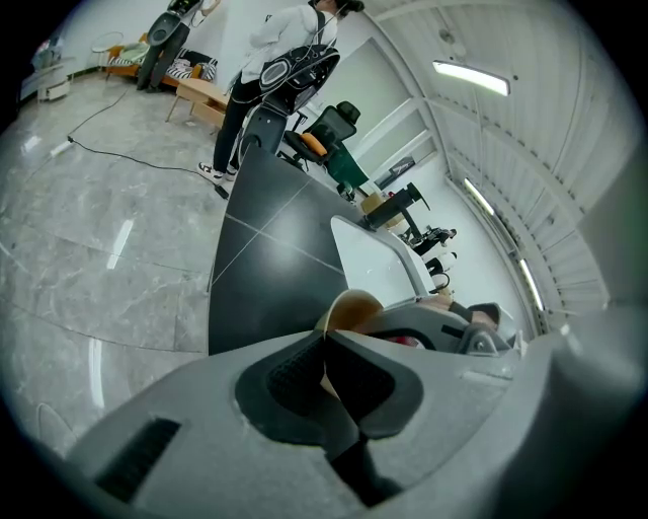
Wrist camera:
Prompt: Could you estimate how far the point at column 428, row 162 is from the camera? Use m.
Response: I'd estimate 3.610 m.

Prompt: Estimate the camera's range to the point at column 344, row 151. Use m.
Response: It's 2.570 m away.

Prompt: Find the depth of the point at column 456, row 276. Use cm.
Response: Around 352.6 cm.

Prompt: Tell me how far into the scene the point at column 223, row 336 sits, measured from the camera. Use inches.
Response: Depth: 3.8 in.

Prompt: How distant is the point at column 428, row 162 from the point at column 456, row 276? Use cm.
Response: My estimate is 341.3 cm.

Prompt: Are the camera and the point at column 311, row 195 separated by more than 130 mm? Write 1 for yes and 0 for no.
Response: 1

